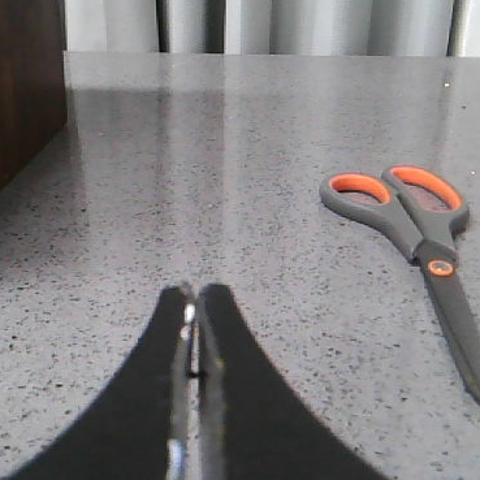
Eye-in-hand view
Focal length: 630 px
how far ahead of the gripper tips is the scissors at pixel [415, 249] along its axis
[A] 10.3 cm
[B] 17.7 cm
[B] 17.7 cm
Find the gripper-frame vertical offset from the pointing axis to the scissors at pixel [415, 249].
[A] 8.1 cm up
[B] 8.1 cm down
[B] 8.1 cm down
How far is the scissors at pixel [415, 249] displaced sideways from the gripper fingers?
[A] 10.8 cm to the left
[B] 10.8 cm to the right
[B] 10.8 cm to the right
